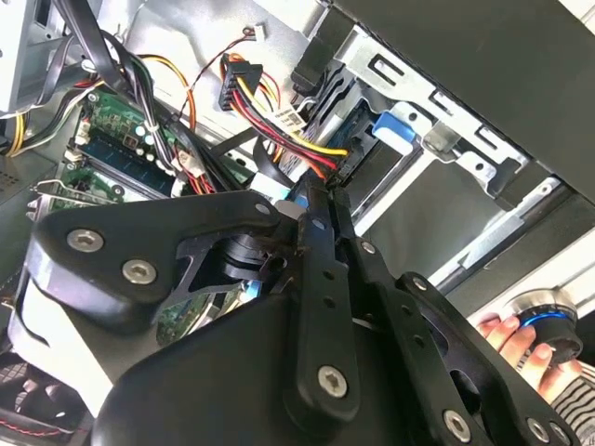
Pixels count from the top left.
<question>Is the point at column 145, row 99 more distant from the camera than 100 mm?</question>
<answer>yes</answer>
<question>What is the distance between the camera and the point at column 16, row 426? Answer in a sentence.</question>
<answer>In this image, the depth of the point at column 16, row 426 is roughly 295 mm.</answer>
<question>What distance separates the point at column 390, row 407 from the camera? Answer in a sentence.</question>
<answer>From the viewpoint of this photo, the point at column 390, row 407 is 71 mm away.</answer>
<question>nearer the camera? the point at column 28, row 222 or the point at column 345, row 127
Answer in a sentence.</question>
<answer>Comparing how far the point at column 28, row 222 and the point at column 345, row 127 are from the camera, the nearer is the point at column 345, row 127.</answer>
<question>Is distance camera to the point at column 257, row 323 smaller than 140 mm?</question>
<answer>yes</answer>
